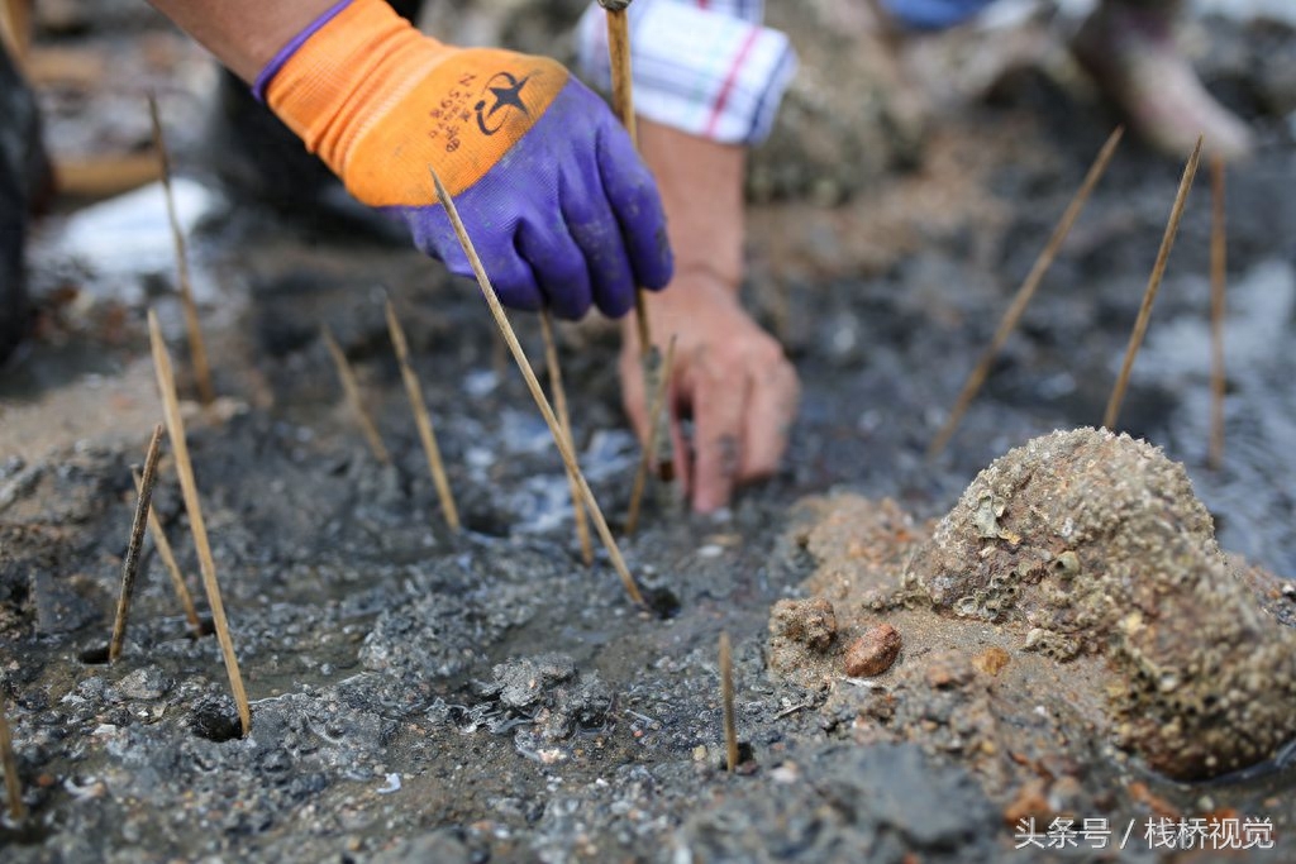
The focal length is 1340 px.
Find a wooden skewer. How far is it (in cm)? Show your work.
Pixel: (537, 391)
Edges: (428, 166), (642, 605)
Apparent size = sqrt((642 - 428)**2 + (605 - 166)**2) = 488 px
Actual size ~ 20.0 cm
Distance from the camera = focal length * actual size / apparent size = 1340 * 20.0 / 488 = 54.9 cm
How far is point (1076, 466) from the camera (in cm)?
53.2
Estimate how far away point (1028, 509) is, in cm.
54.1
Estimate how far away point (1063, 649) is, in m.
0.529
